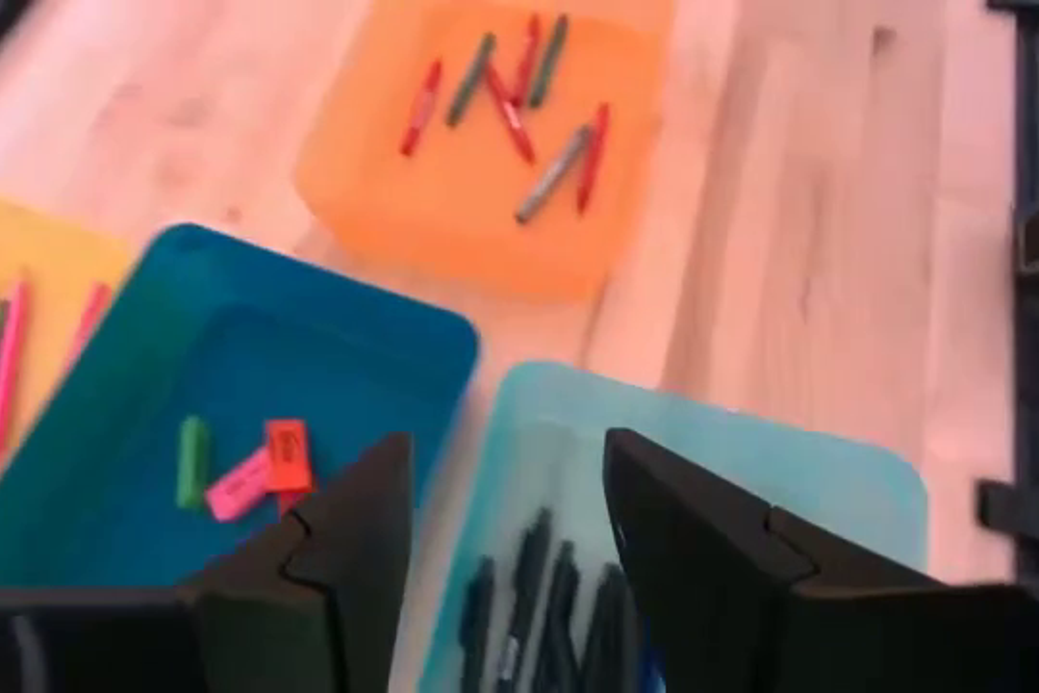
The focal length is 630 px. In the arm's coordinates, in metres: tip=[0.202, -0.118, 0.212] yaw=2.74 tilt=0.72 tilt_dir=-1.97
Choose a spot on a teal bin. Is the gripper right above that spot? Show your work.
Teal bin: pixel (836, 480)
Spot straight below the gripper: (476, 549)
Offset right in the image ≈ 0.192 m
Offset up in the image ≈ 0.034 m
Image right, in the arm's axes = (cos(yaw), sin(yaw)) = (cos(2.74), sin(2.74)) = (-0.920, 0.391)
Image up, in the arm's axes = (-sin(yaw), cos(yaw)) = (-0.391, -0.920)
Move = offset right · image right + offset up · image up = 0.192 · (-0.920, 0.391) + 0.034 · (-0.391, -0.920) = (-0.190, 0.044) m
Target = tip + move = (0.202, -0.118) + (-0.190, 0.044) = (0.012, -0.074) m
Length of the move = √((-0.190)² + 0.044²) = 0.195 m
Lined up (within 0.02 m)? 0.195 ≥ 0.02, so no
